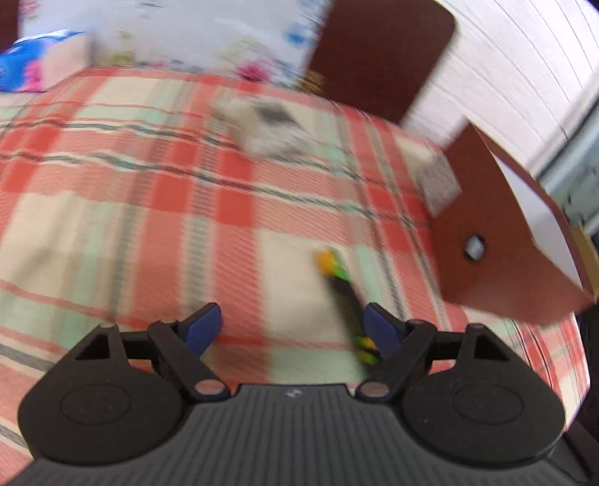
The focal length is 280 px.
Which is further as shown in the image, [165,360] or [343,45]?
[343,45]

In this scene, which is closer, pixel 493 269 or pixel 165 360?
pixel 165 360

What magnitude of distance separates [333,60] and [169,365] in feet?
1.39

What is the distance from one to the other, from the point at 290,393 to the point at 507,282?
0.23m

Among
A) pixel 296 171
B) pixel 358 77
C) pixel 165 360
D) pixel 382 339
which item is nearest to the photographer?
pixel 165 360

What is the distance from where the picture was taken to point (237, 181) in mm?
223

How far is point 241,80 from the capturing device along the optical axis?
33.6cm

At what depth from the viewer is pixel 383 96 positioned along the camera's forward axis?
15.68 inches

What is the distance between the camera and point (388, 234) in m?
0.25

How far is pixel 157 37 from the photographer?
277 mm

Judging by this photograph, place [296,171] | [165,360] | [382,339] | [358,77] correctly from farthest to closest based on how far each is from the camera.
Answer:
[358,77], [296,171], [382,339], [165,360]

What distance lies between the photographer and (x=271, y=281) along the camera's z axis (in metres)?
0.18

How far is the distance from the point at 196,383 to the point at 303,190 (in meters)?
0.21

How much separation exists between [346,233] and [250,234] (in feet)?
0.28

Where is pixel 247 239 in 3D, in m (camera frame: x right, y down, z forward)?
(-0.031, -0.002, 0.194)

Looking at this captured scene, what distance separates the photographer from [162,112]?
0.24 meters

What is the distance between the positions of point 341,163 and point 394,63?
0.23m

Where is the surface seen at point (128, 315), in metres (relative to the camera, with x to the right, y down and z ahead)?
(-0.091, 0.041, 0.134)

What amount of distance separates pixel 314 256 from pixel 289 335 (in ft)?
0.22

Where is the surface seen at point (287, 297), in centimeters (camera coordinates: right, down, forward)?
(-0.3, 3.5, 17.9)

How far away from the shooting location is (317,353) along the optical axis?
0.16 m

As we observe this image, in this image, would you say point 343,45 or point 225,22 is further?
point 343,45

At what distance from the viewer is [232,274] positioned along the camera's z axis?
0.17 m
